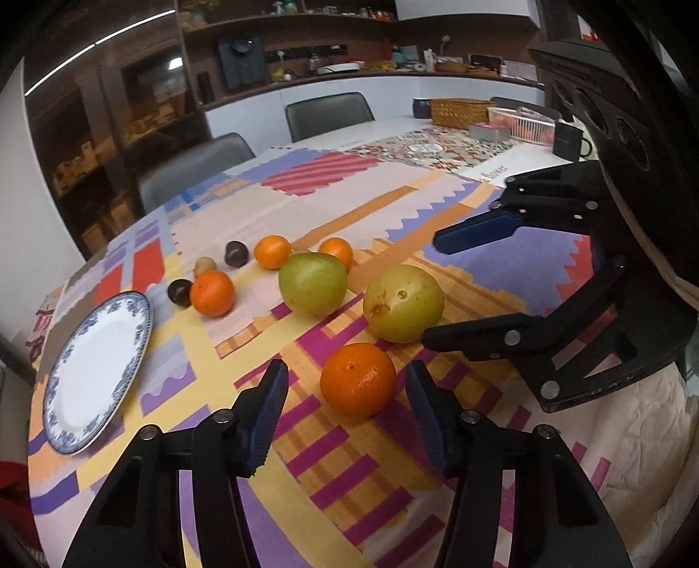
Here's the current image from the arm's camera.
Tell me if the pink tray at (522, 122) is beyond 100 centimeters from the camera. No.
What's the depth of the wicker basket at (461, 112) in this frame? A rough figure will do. 62 centimeters.
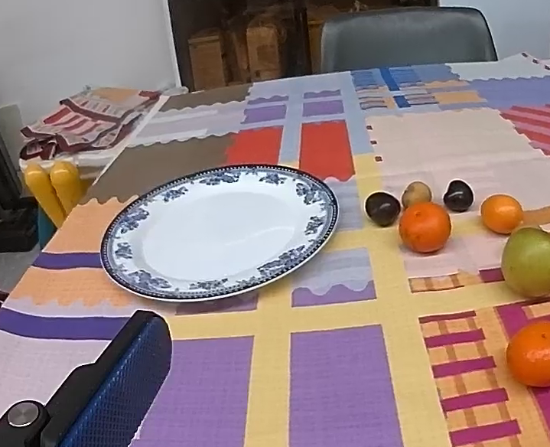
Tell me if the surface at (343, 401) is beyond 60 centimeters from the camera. No.
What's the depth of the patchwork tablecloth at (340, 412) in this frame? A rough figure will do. 25 centimeters.
